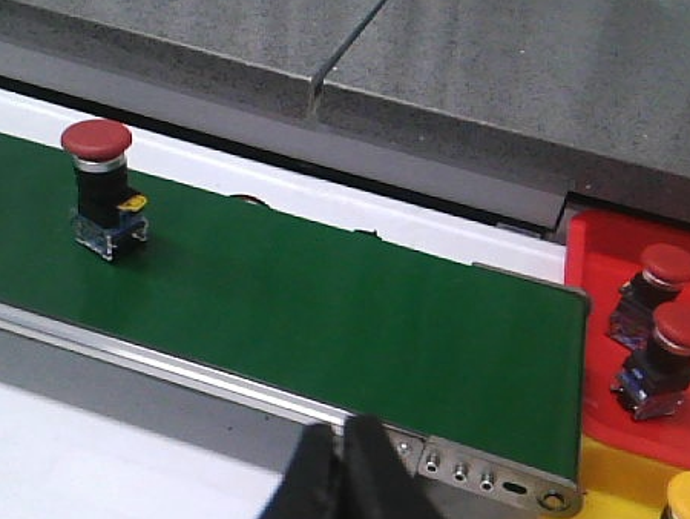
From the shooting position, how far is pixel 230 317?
0.43m

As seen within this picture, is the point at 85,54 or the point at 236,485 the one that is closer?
the point at 236,485

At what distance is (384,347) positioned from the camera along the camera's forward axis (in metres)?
0.43

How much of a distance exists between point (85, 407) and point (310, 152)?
0.32 m

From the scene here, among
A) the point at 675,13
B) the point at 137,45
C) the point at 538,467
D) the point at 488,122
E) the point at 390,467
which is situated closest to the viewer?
the point at 390,467

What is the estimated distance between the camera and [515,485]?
14.94 inches

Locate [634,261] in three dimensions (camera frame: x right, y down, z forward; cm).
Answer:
(24.1, 0.2, 63.6)

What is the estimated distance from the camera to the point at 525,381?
1.375 feet

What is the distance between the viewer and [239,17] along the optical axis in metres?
0.70

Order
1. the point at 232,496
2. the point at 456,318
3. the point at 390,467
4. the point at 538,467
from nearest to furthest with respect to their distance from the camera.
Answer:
the point at 390,467 → the point at 538,467 → the point at 232,496 → the point at 456,318

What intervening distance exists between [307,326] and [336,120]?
0.858 ft

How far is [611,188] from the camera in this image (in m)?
0.60

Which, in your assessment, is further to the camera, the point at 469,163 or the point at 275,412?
the point at 469,163

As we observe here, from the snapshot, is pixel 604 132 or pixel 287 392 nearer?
pixel 287 392

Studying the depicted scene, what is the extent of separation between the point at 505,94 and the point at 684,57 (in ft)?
0.81

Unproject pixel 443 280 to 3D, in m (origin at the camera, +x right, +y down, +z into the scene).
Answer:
(0.063, 0.013, 0.479)

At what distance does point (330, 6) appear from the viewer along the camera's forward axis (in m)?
0.75

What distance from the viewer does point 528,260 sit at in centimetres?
62.7

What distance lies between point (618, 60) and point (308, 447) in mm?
730

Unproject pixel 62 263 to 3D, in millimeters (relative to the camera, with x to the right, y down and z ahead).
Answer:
(-167, 2, 446)

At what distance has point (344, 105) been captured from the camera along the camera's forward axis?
630 millimetres

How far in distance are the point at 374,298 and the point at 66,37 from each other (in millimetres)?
406

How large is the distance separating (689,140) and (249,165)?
0.37 metres
